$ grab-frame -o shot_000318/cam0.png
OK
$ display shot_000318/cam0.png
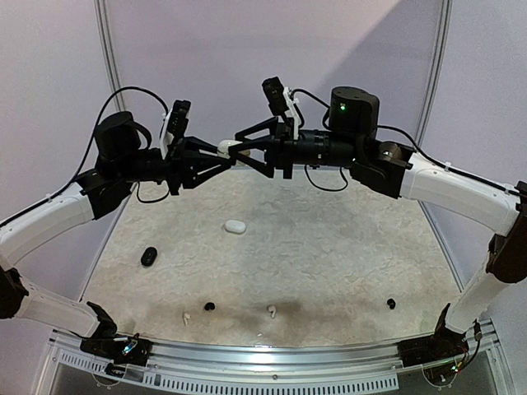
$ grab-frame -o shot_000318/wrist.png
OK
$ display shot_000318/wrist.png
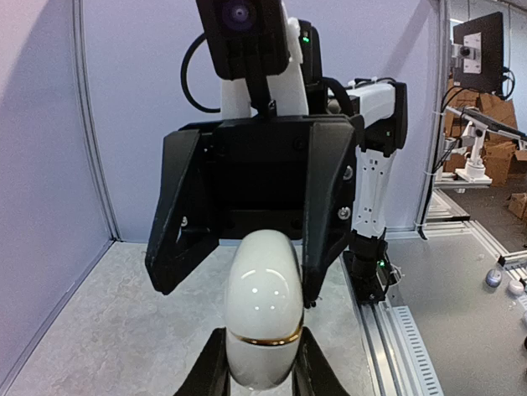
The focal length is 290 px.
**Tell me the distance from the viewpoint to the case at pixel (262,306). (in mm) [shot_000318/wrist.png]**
69

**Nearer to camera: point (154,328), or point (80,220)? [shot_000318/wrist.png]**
point (154,328)

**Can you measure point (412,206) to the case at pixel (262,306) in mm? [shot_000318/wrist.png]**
886

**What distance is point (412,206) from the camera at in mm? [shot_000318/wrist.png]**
819

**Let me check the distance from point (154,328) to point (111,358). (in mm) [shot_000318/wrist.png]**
116

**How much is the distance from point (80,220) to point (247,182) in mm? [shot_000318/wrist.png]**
780

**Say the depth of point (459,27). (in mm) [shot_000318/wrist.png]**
614

